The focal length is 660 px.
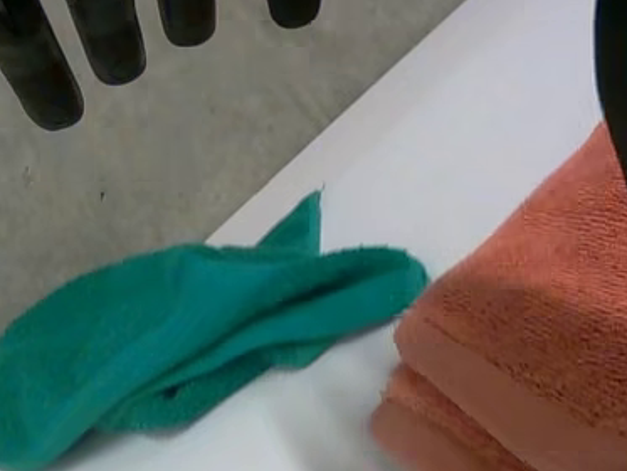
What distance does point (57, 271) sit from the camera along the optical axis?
0.623 meters

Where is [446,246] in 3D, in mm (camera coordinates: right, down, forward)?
(62, 5, 309)

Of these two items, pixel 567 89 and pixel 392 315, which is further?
pixel 567 89

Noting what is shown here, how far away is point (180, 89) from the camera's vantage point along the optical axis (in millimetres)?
629

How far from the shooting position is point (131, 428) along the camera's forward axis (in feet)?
1.190

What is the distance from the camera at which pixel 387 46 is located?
68.2cm

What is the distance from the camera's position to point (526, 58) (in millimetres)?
428

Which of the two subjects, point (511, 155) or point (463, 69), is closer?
point (511, 155)

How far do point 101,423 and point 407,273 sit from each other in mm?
201

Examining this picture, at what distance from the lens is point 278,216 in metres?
0.538

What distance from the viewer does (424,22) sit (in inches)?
27.11

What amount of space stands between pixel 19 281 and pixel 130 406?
0.320 m

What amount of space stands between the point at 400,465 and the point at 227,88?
49.2cm

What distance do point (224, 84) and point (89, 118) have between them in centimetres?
12.9

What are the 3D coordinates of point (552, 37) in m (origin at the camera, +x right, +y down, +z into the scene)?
(0.152, -0.126, 0.427)

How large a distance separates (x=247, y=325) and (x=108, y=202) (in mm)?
361

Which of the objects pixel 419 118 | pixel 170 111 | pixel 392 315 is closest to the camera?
pixel 392 315

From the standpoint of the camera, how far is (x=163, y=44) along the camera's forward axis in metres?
0.617

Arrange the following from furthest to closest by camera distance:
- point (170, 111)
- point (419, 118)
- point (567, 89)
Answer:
point (170, 111) > point (419, 118) > point (567, 89)

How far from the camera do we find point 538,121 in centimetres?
34.4

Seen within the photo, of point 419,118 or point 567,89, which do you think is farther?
point 419,118

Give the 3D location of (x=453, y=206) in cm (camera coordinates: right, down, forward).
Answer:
(7.0, -1.5, 33.4)

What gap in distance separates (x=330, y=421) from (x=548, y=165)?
0.498ft
